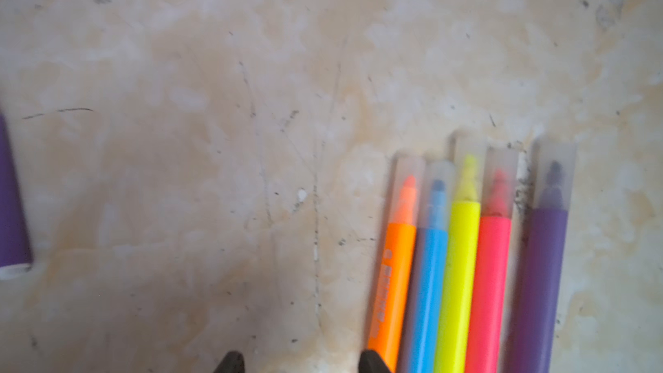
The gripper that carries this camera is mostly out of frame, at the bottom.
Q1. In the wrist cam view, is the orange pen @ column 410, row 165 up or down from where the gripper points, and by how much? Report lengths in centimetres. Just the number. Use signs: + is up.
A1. 4

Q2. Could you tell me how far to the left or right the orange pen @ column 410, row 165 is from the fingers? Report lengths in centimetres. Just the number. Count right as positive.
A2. 6

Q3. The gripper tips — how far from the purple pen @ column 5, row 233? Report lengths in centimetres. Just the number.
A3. 19

